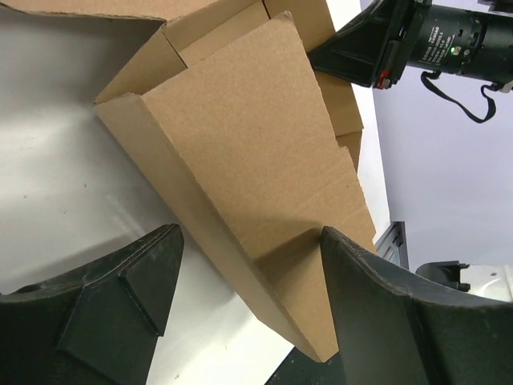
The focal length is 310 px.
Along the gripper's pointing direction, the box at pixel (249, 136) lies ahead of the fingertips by 14 millimeters.
